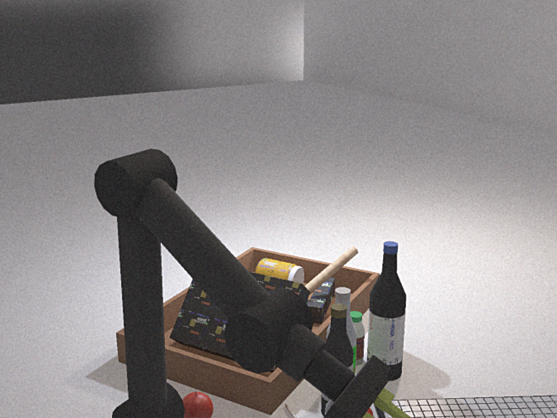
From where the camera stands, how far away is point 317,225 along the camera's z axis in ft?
7.710

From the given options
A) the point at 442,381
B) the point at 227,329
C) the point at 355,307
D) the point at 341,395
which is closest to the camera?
the point at 341,395

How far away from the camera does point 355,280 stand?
5.862 ft

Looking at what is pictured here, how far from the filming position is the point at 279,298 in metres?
0.851

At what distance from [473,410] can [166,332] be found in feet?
2.397

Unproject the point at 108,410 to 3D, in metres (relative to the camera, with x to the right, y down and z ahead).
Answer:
(-0.344, 0.407, 1.292)

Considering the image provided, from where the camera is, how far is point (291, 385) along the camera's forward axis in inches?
53.12

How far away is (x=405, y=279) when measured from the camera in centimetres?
189.8

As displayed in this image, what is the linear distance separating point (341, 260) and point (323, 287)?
0.099 meters

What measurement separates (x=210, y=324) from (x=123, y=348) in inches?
8.01

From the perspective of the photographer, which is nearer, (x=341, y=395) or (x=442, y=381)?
(x=341, y=395)

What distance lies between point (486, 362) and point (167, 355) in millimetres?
713

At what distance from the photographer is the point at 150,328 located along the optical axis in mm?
983

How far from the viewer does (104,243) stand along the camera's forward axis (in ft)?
7.149

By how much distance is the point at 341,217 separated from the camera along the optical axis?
2.428 metres

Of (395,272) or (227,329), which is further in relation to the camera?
(395,272)

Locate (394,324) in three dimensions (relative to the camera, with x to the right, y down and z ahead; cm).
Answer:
(24.2, 24.1, 136.0)
